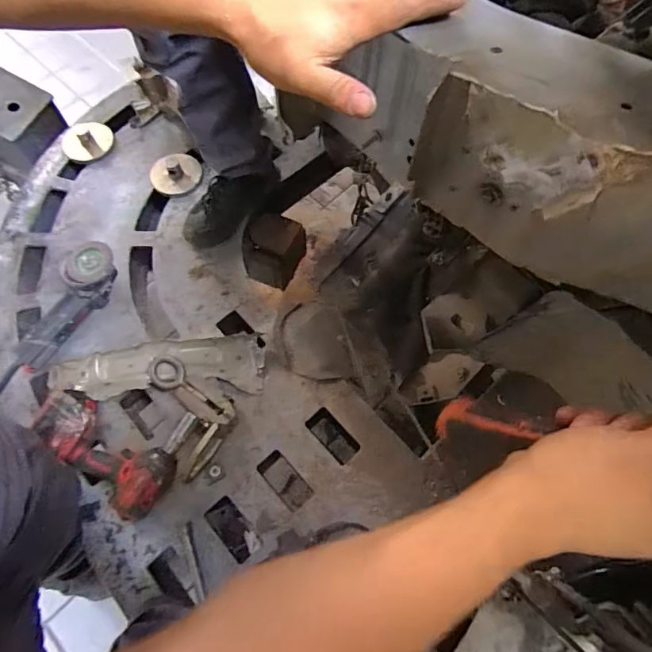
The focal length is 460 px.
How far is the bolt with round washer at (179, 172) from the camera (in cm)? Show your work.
Opposite edges: (149, 174), (202, 174)
Real size ≈ 13.1 cm
Size in the image = 202 − 149 = 53 px
Depth = focal length × real size ÷ size in the image = 460 × 13.1 ÷ 53 = 113.7 cm
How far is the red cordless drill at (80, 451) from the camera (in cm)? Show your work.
Opposite edges: (42, 403), (159, 497)
Real size ≈ 26.8 cm
Size in the image = √((159 − 42)² + (497 − 403)²) = 150 px
Depth = focal length × real size ÷ size in the image = 460 × 26.8 ÷ 150 = 82.2 cm
